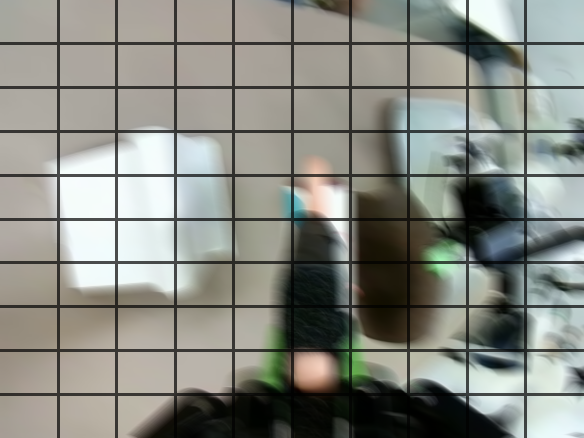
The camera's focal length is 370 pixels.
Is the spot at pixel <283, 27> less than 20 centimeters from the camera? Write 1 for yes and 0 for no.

0

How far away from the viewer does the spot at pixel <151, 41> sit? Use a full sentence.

The spot at pixel <151, 41> is at a depth of 29.8 centimeters.

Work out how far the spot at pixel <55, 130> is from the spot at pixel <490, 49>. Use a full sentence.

Taking depth into account, the spot at pixel <55, 130> and the spot at pixel <490, 49> are 345.7 centimeters apart.

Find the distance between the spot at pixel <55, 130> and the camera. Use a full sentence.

Looking through the camera, the spot at pixel <55, 130> is about 24.9 centimeters away.

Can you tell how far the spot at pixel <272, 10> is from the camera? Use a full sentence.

Along the camera's viewing axis, the spot at pixel <272, 10> is 38.6 centimeters out.

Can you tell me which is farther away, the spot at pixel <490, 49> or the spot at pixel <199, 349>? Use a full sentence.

Of the spot at pixel <490, 49> and the spot at pixel <199, 349>, the more remote from the camera is the spot at pixel <490, 49>.

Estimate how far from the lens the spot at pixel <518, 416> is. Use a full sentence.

The camera sees the spot at pixel <518, 416> at a depth of 59.1 centimeters.

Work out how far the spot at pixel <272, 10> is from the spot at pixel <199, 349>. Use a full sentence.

From the spot at pixel <272, 10> to the spot at pixel <199, 349> it is 37.9 centimeters.

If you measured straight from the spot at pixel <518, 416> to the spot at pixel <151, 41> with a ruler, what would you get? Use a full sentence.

The spot at pixel <151, 41> lies at a distance from the spot at pixel <518, 416> of about 88.0 centimeters.

